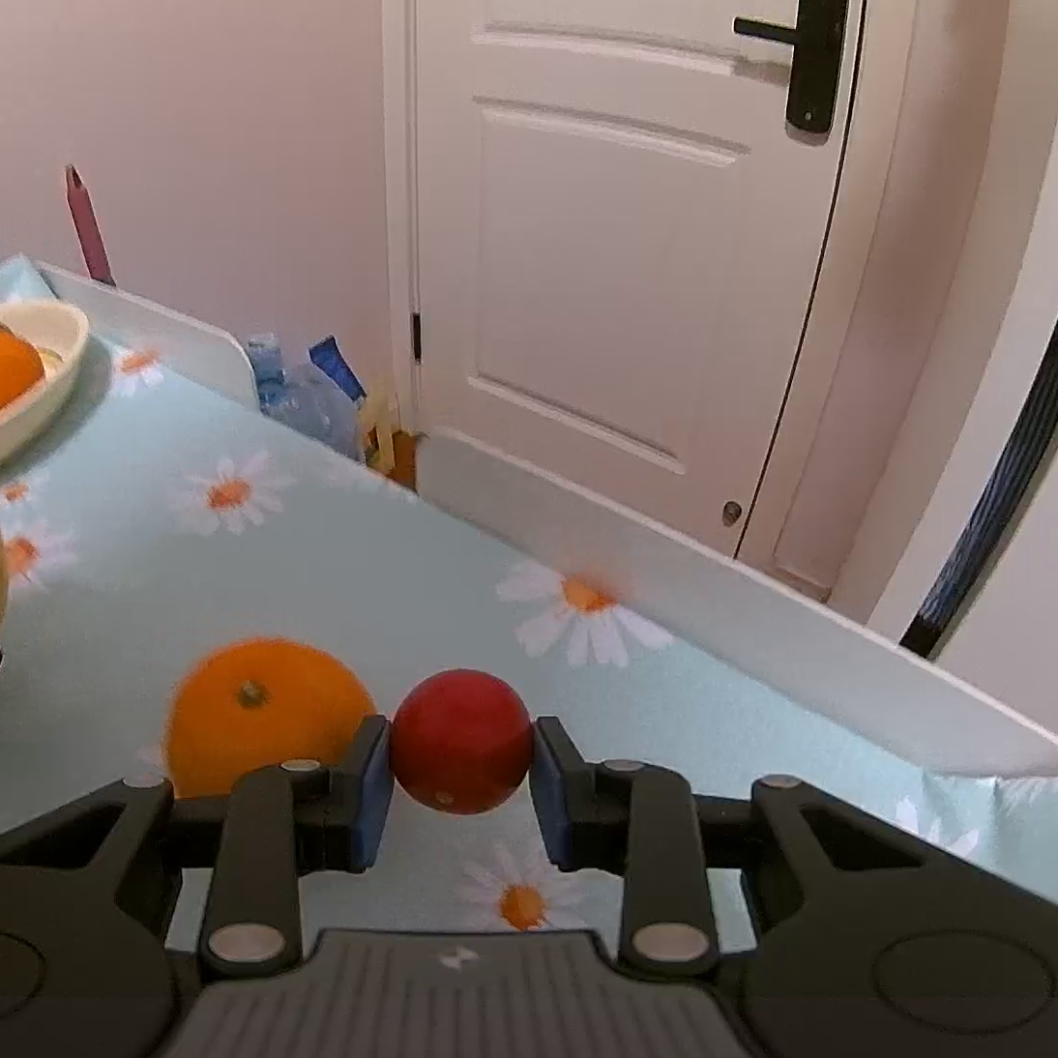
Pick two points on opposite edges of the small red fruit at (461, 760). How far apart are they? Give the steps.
Physical span ≈ 2.8 cm
Edges: (461, 669), (461, 813)
Apparent span = 813 − 669 = 144 px
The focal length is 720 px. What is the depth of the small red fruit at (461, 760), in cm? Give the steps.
Depth = focal length × physical span ÷ apparent span = 720 × 2.8 ÷ 144 = 14.0 cm
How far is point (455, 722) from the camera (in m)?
0.131
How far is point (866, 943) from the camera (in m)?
0.052
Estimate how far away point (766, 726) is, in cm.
20.9
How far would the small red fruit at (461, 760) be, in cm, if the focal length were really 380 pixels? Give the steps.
Depth = focal length × physical span ÷ apparent span = 380 × 2.8 ÷ 144 = 7.4 cm
